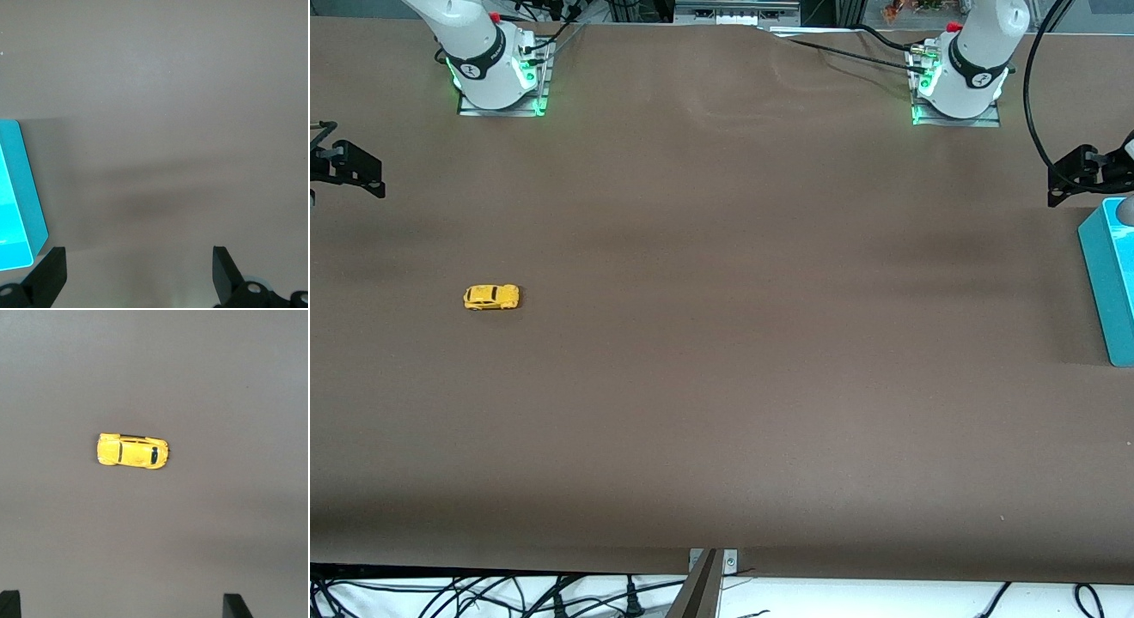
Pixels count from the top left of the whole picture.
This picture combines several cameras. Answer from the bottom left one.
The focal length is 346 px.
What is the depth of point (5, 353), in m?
0.508
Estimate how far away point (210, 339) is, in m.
0.491
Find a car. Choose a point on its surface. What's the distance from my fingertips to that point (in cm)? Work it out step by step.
Where the fingertips would meet: at (124, 600), depth: about 16.4 cm
Car: at (132, 451), depth: about 49.7 cm
Ahead = object depth - fingertip depth = 49.7 - 16.4 = 33.3 cm
Right of the fingertips: about -1.1 cm
Down from the fingertips: about -9.4 cm
Total distance = sqrt(ahead^2 + right^2 + down^2) = sqrt(33.3^2 + (-1.1)^2 + (-9.4)^2) = 34.6 cm
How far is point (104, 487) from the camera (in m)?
0.549
